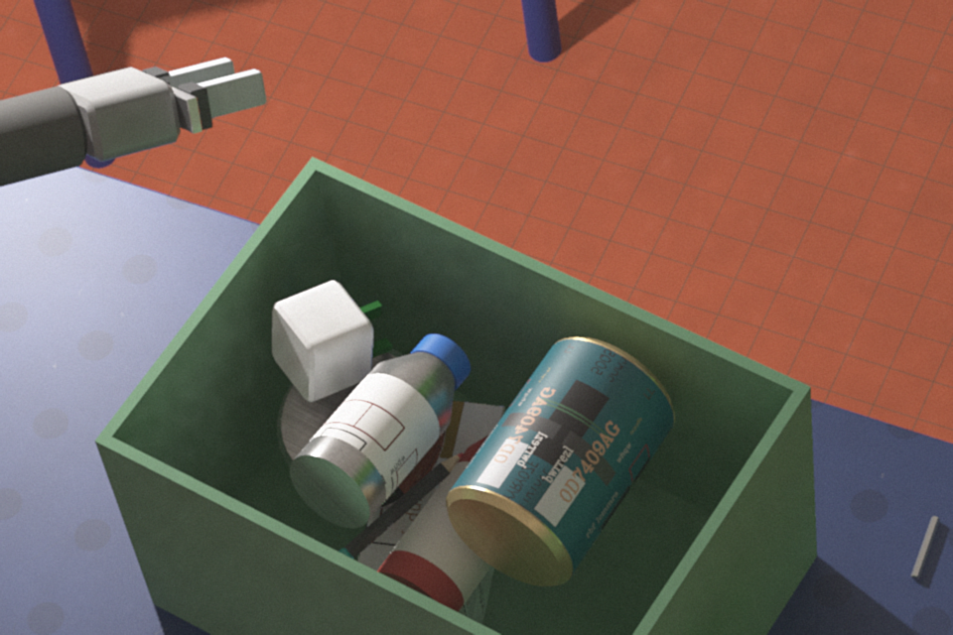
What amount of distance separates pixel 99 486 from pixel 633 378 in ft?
1.158

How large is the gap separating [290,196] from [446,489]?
177 mm

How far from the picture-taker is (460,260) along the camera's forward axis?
73.93 inches

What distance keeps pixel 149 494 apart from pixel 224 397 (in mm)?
100

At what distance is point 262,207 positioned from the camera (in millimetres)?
2934

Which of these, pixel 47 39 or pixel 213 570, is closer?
pixel 213 570

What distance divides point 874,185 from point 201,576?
3.733 ft

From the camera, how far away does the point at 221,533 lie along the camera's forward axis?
71.29 inches

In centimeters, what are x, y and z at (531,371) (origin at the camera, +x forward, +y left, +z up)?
(193.2, -3.0, -2.9)

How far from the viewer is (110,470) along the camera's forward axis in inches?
72.04

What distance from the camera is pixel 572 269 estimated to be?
287.1 cm

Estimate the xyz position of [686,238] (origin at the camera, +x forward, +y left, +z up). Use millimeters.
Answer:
(2876, -168, 63)

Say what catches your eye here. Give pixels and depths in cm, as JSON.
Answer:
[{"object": "bottle", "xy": [380, 433], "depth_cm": 179.9}, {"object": "plug", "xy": [325, 340], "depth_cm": 184.2}]

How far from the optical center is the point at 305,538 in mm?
1766

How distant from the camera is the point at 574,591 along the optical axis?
6.318 ft

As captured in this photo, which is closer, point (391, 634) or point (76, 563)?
point (391, 634)

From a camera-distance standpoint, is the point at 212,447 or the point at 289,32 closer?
the point at 212,447

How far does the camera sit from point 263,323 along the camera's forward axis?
191.2 cm
